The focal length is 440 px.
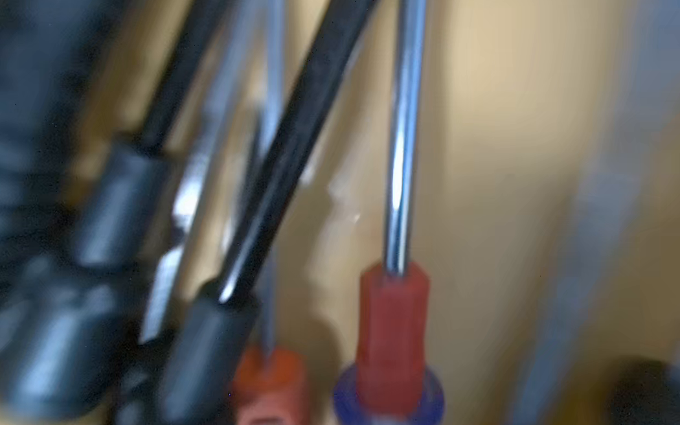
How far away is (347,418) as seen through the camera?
0.088 m

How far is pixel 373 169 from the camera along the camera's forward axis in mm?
99

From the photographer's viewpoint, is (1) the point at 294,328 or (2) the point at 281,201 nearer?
(2) the point at 281,201

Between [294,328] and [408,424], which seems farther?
[294,328]

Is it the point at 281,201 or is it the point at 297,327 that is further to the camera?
the point at 297,327

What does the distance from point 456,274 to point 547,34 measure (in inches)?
1.98

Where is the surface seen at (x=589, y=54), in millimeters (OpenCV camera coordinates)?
(50, -29, 87)

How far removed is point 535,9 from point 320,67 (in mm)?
46

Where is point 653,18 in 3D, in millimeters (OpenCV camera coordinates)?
(61, -34, 84)

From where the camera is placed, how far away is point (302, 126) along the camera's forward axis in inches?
2.89

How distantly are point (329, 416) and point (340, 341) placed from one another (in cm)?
2.0

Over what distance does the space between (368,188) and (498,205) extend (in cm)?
3.0

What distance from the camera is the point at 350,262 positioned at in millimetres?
104

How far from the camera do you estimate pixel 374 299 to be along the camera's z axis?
0.087 meters

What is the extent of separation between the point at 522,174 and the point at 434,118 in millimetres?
23

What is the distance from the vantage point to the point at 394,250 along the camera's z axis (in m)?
0.088

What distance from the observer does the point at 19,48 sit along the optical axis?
0.220 feet

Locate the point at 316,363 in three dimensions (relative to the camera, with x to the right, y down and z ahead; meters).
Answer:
(-0.006, 0.036, 0.109)

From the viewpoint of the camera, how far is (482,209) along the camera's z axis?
98 millimetres

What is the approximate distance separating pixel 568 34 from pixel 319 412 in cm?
9.9

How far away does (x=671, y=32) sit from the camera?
0.084 meters
